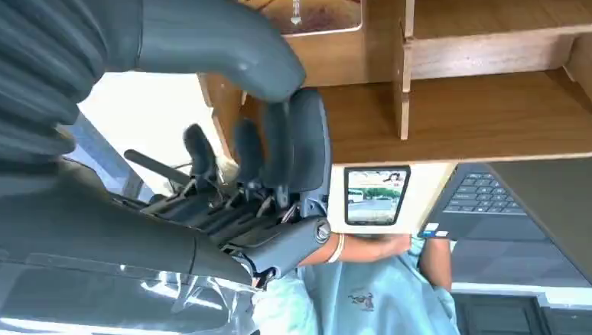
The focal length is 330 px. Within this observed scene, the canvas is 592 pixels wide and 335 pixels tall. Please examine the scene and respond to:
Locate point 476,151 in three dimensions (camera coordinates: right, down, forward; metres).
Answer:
(0.095, -0.008, 0.173)

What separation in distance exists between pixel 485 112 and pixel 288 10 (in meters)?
0.126

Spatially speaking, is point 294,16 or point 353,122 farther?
point 353,122

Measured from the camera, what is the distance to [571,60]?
19.0cm

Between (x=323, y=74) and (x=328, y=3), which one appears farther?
(x=323, y=74)

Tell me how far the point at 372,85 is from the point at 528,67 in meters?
0.094

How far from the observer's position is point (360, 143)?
0.632 ft

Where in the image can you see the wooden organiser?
(473, 109)

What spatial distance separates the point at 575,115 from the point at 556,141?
0.024 m

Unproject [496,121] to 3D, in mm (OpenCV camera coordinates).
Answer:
(112, -26, 183)

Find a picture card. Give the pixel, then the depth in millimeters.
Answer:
[300, 3], 142 millimeters

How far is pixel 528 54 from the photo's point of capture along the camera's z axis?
19.4 cm

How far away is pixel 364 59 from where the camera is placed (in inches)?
8.44

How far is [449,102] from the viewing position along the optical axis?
0.199 metres

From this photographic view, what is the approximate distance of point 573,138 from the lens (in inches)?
6.54

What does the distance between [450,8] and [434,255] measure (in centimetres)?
70.8

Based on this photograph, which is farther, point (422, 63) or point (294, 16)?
point (422, 63)

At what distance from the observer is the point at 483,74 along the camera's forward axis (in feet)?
0.680

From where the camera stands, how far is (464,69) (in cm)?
20.7
